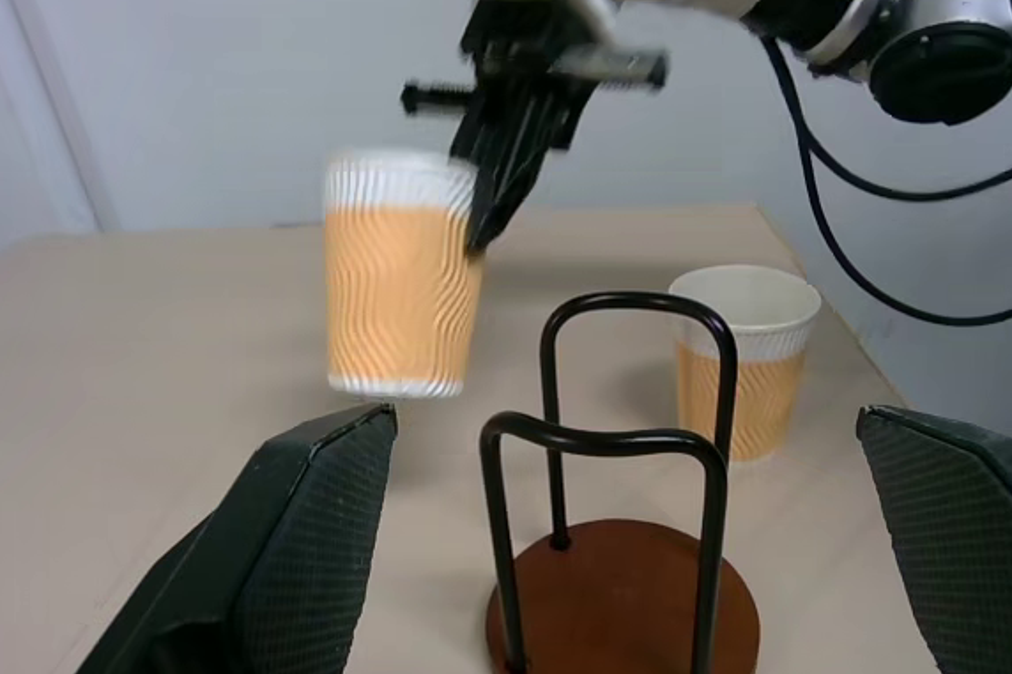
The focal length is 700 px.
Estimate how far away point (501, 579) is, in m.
0.23
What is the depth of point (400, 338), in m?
0.29
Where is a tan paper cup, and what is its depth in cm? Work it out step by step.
Pixel: (404, 285)
Endpoints: (404, 153), (404, 397)
Size in the image = 397 − 153 = 244 px
Real size ≈ 9.8 cm
Distance from the camera = focal length × real size ÷ size in the image = 700 × 9.8 ÷ 244 = 28.1 cm
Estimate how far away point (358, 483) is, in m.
0.09
